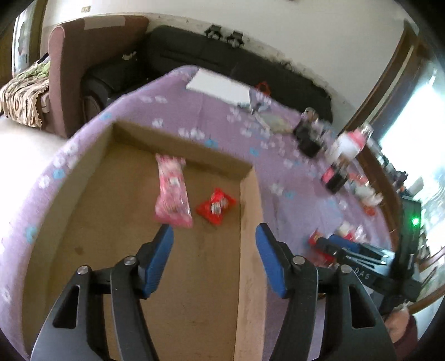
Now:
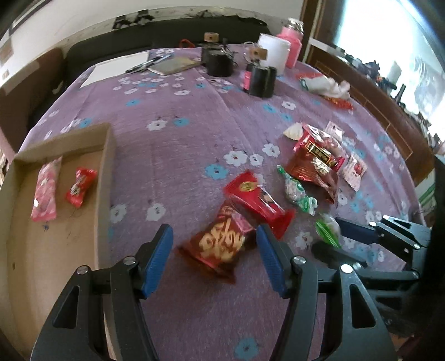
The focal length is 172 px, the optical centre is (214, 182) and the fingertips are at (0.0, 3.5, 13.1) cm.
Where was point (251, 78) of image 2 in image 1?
[331, 177]
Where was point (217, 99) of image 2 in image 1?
[308, 183]
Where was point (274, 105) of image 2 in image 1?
[335, 202]
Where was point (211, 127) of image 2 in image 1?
[306, 208]
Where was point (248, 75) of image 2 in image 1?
[330, 174]
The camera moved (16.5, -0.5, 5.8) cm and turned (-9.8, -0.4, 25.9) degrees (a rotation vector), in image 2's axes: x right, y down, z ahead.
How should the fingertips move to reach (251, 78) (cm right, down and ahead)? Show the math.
Same point in image 1: (331, 177)
Lens distortion: too large to triangulate
Depth ~ 25.0 cm
Right of the camera ~ 6.3 cm
Down from the camera ~ -17.7 cm
Offset = (right, down, depth) - fingertips = (6.3, -17.7, 25.0) - (0.0, 3.5, 13.1) = (6.3, -21.2, 11.9) cm
Would the fingertips close on that exact spot? no
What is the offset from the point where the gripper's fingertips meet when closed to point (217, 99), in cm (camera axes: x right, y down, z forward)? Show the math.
Same point in image 1: (308, 183)
Lens distortion: too large to triangulate
Depth ~ 25.1 cm
Right of the camera ~ 0.5 cm
Down from the camera ~ -13.2 cm
Offset = (right, down, depth) - fingertips = (0.5, -13.2, 25.1) - (0.0, 3.5, 13.1) = (0.5, -16.7, 12.0) cm
Would the fingertips close on that exact spot? no
